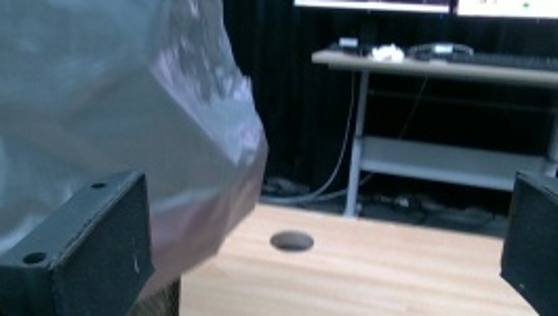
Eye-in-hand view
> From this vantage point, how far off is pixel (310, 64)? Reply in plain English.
The camera sees pixel (310, 64) at a depth of 6.9 feet.
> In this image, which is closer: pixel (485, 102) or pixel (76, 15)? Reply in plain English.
Of pixel (76, 15) and pixel (485, 102), the one nearer the lens is pixel (76, 15).
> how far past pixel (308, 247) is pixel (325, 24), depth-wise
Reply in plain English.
The distance from the camera to pixel (325, 24) exceeds that to pixel (308, 247) by 5.1 feet.
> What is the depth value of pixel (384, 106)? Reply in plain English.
The z-distance from the camera to pixel (384, 106) is 6.6 feet.
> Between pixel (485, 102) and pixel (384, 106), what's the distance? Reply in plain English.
The actual distance between pixel (485, 102) and pixel (384, 106) is close to 1.3 feet.
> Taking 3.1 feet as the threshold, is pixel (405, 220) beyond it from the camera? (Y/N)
Y.
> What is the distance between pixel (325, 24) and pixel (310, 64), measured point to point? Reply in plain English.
The distance separating pixel (325, 24) and pixel (310, 64) is roughly 0.6 feet.
